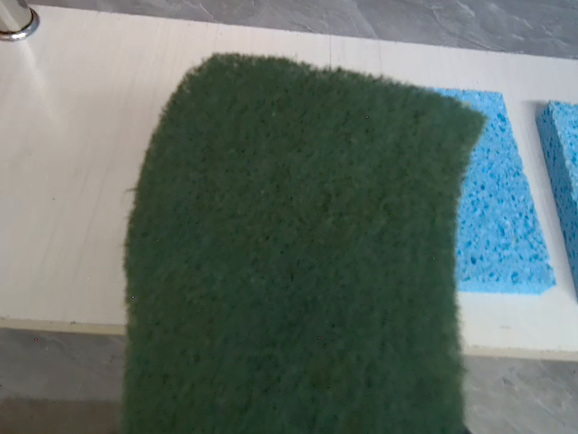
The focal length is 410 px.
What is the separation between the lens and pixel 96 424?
236 millimetres

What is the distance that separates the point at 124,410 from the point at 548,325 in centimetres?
21.3

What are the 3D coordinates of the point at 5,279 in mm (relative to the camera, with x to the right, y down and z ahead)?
(-135, 27, 200)

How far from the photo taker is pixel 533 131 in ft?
0.88

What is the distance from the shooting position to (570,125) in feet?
0.82

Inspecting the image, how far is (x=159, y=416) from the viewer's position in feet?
0.24

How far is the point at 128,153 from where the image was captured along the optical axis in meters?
0.23

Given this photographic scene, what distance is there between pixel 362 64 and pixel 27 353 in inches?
10.63

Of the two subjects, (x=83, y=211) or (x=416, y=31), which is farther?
(x=416, y=31)

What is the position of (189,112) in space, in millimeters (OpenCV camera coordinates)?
(-21, -21, 87)

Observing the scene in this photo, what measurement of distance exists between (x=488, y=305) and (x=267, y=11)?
0.32 meters

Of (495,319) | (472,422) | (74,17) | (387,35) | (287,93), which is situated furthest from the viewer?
(387,35)

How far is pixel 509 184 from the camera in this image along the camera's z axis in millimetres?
230

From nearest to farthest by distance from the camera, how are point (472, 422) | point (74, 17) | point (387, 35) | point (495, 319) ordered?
point (495, 319) → point (472, 422) → point (74, 17) → point (387, 35)

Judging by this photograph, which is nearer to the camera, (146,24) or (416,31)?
(146,24)

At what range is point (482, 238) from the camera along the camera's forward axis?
215 millimetres

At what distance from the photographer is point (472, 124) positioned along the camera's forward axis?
95mm

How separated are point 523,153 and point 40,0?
0.42 meters

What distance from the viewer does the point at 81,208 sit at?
0.716 ft

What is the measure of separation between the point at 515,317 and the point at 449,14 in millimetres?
320

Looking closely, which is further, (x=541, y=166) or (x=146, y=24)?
(x=146, y=24)

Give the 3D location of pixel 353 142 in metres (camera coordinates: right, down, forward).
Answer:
(0.014, -0.015, 0.088)

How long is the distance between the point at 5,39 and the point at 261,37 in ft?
0.54
